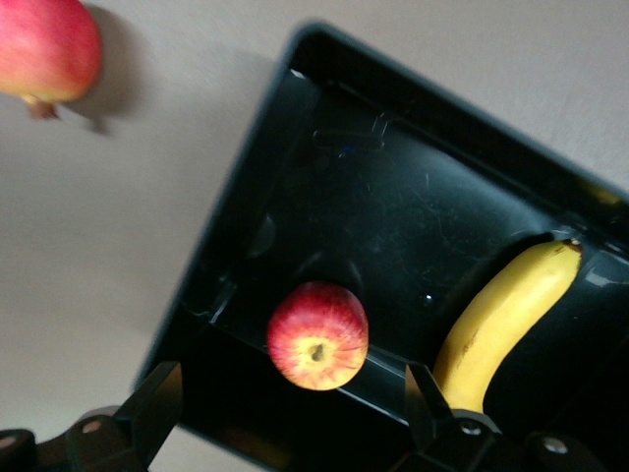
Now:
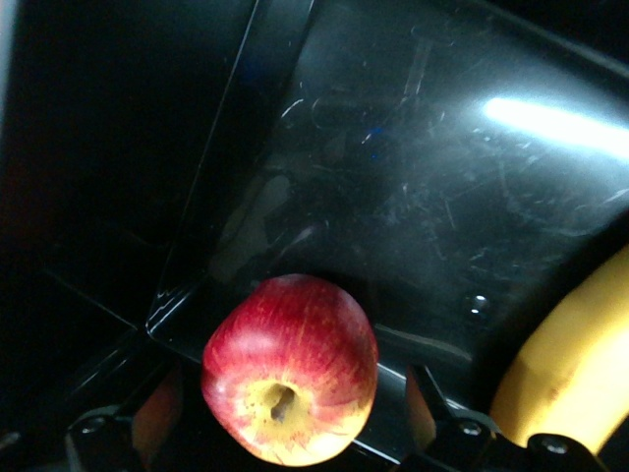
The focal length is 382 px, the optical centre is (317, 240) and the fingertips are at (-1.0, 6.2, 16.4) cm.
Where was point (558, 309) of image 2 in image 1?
[471, 302]
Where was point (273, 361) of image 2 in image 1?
[316, 326]
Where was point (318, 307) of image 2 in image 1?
[338, 297]
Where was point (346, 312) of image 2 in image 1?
[352, 301]
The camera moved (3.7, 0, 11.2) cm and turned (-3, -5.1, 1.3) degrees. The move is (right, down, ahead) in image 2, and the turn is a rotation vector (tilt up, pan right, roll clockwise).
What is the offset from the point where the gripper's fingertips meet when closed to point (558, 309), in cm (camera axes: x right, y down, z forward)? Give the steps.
In image 1: (471, 302)
Lens distortion: small
Without the rotation = (471, 302) rotated by (3, 5.1, -1.3) degrees = (512, 280)
Parallax in x = 512 - 558 = -46 px
Pixels from centre = 512 - 317 = 195 px
Depth = (focal length · move right - pixels from centre · move ahead) / parallax = (382 · 3.7 - 195 · 11.2) / (-46) = (1413.4 - 2184) / (-46) = -770.6 / (-46) = 16.8 cm
Right of the camera ≈ 10.8 cm
Down from the camera ≈ 3.1 cm
From the fingertips = (right, down, depth) - fingertips = (10.8, 3.1, 16.8) - (-1.0, 6.2, 16.4) = (11.8, -3.1, 0.4) cm
If I closed now, would that point be between the fingertips? no
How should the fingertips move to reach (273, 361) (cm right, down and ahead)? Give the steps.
In image 1: (316, 326)
Lens distortion: small
Without the rotation = (316, 326) rotated by (3, 5.1, -1.3) degrees = (352, 305)
Parallax in x = 352 - 273 = 79 px
Pixels from centre = 352 - 317 = 35 px
Depth = (focal length · move right - pixels from centre · move ahead) / parallax = (382 · 3.7 - 35 · 11.2) / 79 = (1413.4 - 392) / 79 = 1021.4 / 79 = 12.9 cm
Right of the camera = (x - centre x) · depth / focal length = (273 - 317) · 12.9 / 382 = -1.5 cm
Down from the camera = (y - centre y) · depth / focal length = (361 - 240) · 12.9 / 382 = 4.1 cm
From the fingertips = (right, down, depth) - fingertips = (-1.5, 4.1, 12.9) - (-1.0, 6.2, 16.4) = (-0.5, -2.1, -3.5) cm
If I closed now, would that point be between the fingertips? no
